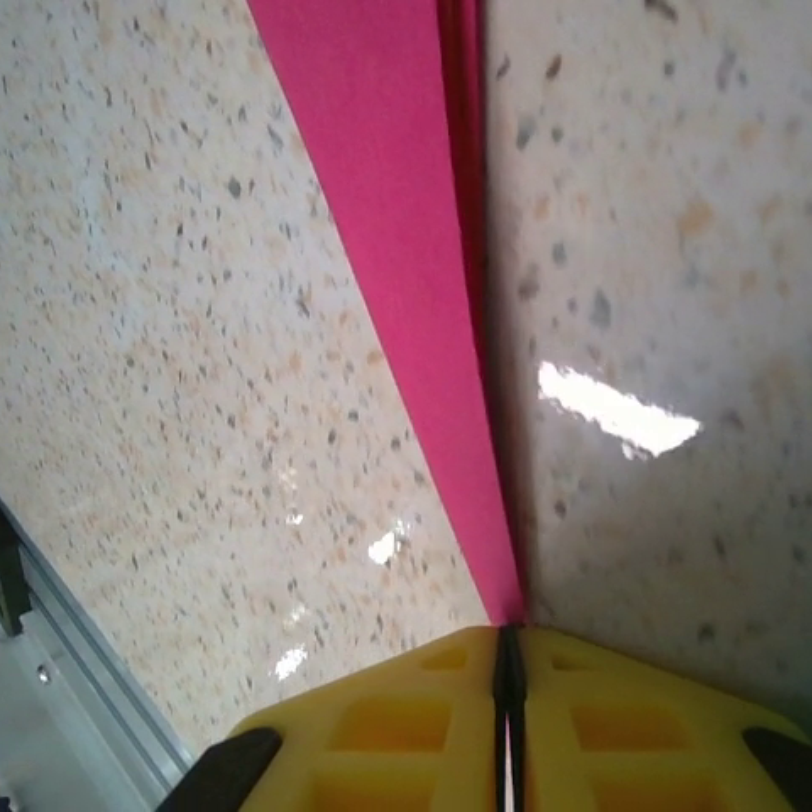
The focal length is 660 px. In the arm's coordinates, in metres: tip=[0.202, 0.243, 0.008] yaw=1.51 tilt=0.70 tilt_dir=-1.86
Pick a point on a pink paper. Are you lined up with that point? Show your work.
Pink paper: at (357, 63)
Where the gripper would land, going straight down: (519, 649)
Offset right in the image ≈ -0.022 m
Offset up in the image ≈ 0.078 m
Image right, in the arm's axes = (cos(yaw), sin(yaw)) = (cos(1.51), sin(1.51)) = (0.061, 0.998)
Image up, in the arm's axes = (-sin(yaw), cos(yaw)) = (-0.998, 0.061)
Move = offset right × image right + offset up × image up = -0.022 × (0.061, 0.998) + 0.078 × (-0.998, 0.061) = (-0.079, -0.017) m
Target = tip + move = (0.202, 0.243) + (-0.079, -0.017) = (0.123, 0.226) m
Length of the move = √((-0.079)² + (-0.017)²) = 0.081 m
Lined up (within 0.02 m)? 0.081 ≥ 0.02, so no
